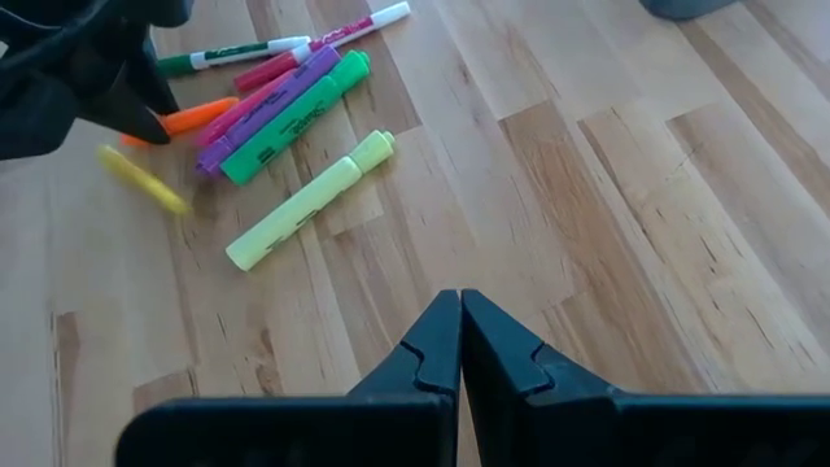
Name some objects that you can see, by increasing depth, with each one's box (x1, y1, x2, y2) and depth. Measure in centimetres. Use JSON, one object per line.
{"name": "light yellow highlighter", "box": [226, 131, 394, 271], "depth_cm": 25.2}
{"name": "green highlighter", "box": [220, 51, 370, 186], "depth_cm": 27.3}
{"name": "purple highlighter", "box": [196, 45, 341, 175], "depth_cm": 28.4}
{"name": "pink highlighter", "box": [196, 69, 294, 148], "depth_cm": 28.6}
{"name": "red dry erase marker", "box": [235, 1, 410, 92], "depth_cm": 29.9}
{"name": "yellow marker", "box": [97, 145, 189, 214], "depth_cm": 30.0}
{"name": "green dry erase marker", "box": [157, 36, 310, 78], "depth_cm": 31.2}

